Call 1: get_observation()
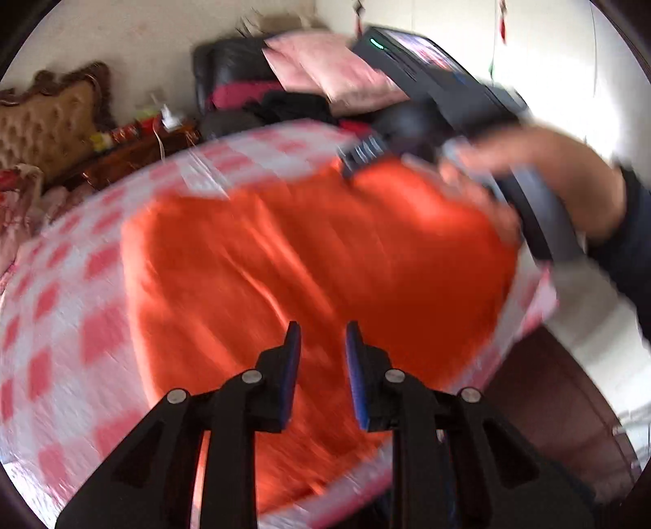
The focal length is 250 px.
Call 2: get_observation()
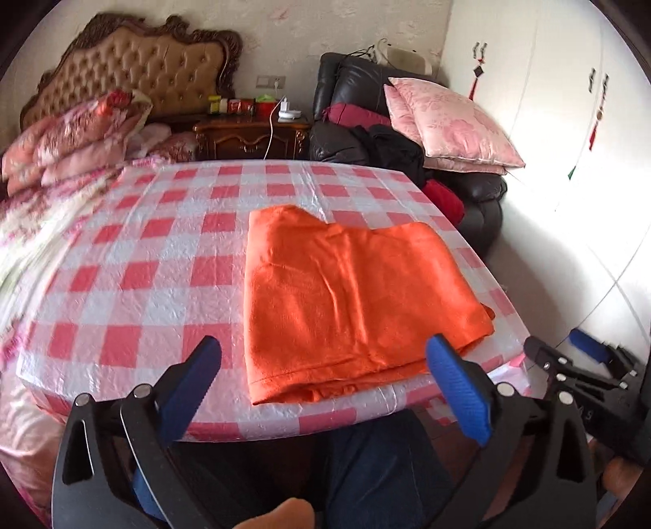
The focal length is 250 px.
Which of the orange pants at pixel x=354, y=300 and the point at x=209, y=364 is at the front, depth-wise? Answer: the point at x=209, y=364
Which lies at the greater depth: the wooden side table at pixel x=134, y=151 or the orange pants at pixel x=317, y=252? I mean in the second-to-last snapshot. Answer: the wooden side table
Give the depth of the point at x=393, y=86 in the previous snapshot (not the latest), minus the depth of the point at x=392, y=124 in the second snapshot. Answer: -25.8 centimetres
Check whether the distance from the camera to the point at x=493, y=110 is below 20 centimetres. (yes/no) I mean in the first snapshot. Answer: yes
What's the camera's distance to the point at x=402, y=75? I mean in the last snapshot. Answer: 97.5 centimetres
